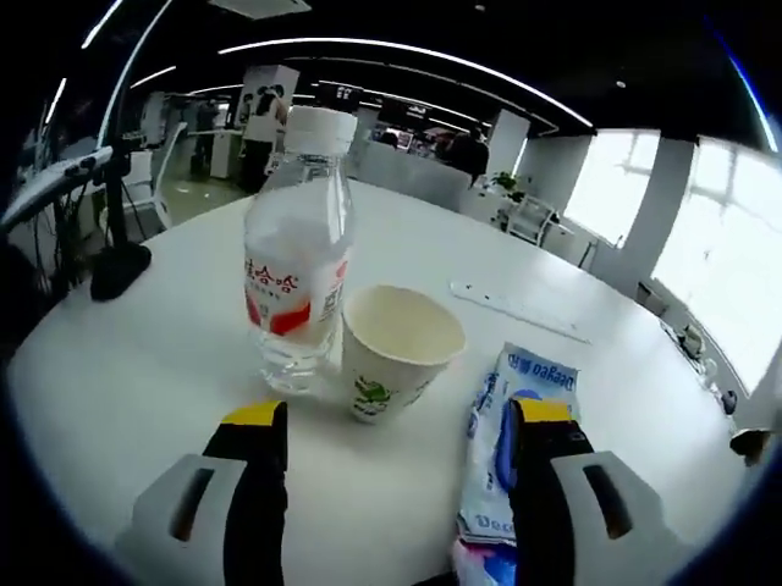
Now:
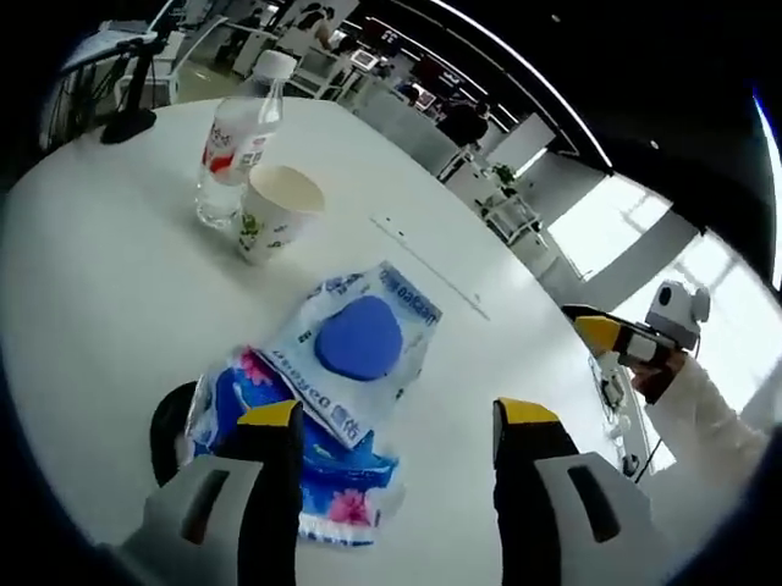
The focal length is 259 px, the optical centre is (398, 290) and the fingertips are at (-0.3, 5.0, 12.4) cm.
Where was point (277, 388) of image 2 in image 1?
[504, 555]
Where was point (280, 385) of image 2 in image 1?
[504, 549]
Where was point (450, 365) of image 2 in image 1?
[601, 421]
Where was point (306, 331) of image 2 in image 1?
[487, 475]
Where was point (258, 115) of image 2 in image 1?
[327, 229]
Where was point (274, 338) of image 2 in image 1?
[464, 504]
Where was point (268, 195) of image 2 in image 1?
[397, 354]
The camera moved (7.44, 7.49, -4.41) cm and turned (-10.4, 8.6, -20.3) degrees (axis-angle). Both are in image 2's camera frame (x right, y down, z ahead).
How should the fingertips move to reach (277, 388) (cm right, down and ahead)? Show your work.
Same point in image 1: (504, 555)
Lens distortion: too large to triangulate
Depth ≈ 14.9 cm
Right of the camera ≈ -8.0 cm
Down from the camera ≈ 6.5 cm
From the fingertips = (right, down, depth) - fingertips = (-8.0, 6.5, 14.9) - (-0.3, 5.0, 12.4) = (-7.7, 1.5, 2.5) cm
Between the fingers? no
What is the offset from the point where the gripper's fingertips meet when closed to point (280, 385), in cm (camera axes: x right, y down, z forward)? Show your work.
Same point in image 1: (504, 549)
Lens distortion: too large to triangulate
Depth ≈ 15.3 cm
Right of the camera ≈ -8.0 cm
Down from the camera ≈ 6.4 cm
From the fingertips = (right, down, depth) - fingertips = (-8.0, 6.4, 15.3) - (-0.3, 5.0, 12.4) = (-7.7, 1.4, 2.9) cm
Between the fingers? no
